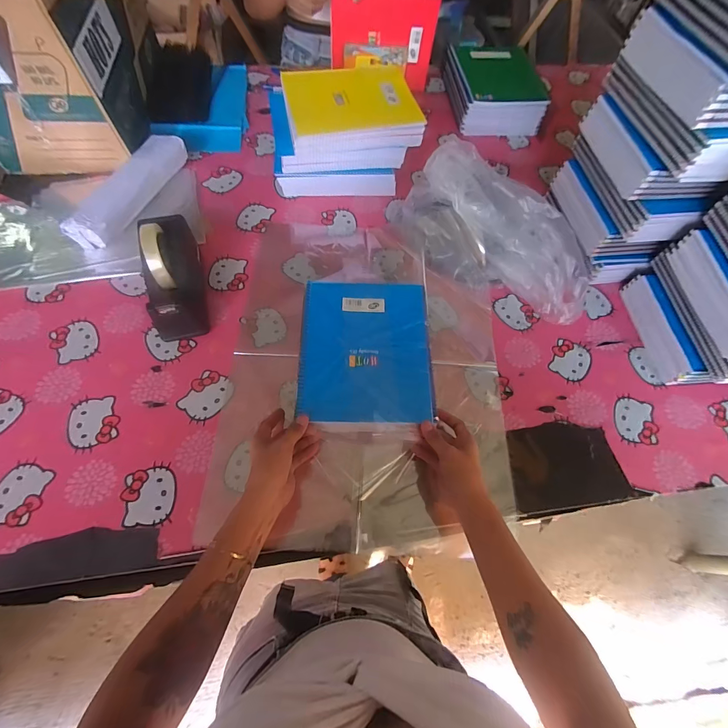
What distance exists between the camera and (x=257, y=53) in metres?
2.002

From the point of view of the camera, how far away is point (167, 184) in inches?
30.55

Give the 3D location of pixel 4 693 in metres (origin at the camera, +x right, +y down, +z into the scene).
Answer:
(-1.122, 1.027, 1.092)

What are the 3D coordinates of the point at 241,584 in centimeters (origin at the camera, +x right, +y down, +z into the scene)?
(-13.6, 24.6, 39.0)

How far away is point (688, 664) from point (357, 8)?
230.2 cm

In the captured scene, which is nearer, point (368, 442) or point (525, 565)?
point (525, 565)

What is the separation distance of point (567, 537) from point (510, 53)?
1.663 metres

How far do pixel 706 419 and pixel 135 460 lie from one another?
3.091 feet

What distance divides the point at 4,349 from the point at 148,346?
24.4cm

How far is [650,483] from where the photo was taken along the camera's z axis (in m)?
0.559

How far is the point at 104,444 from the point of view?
1.753 ft

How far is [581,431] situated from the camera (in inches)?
23.15

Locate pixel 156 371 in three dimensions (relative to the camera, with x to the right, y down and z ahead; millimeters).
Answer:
(-349, 12, 588)

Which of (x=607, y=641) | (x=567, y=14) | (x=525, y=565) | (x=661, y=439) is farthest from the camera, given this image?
(x=567, y=14)

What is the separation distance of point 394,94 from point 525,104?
404 millimetres

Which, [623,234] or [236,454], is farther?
[623,234]

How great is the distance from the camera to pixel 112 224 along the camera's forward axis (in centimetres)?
66.8

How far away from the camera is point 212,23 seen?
1.943 meters

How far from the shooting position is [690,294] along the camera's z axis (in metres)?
0.584

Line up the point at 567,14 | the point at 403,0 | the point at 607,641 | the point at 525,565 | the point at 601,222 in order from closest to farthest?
the point at 525,565 → the point at 601,222 → the point at 403,0 → the point at 607,641 → the point at 567,14

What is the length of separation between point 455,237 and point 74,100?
77.0 cm

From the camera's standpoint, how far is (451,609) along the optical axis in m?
1.223
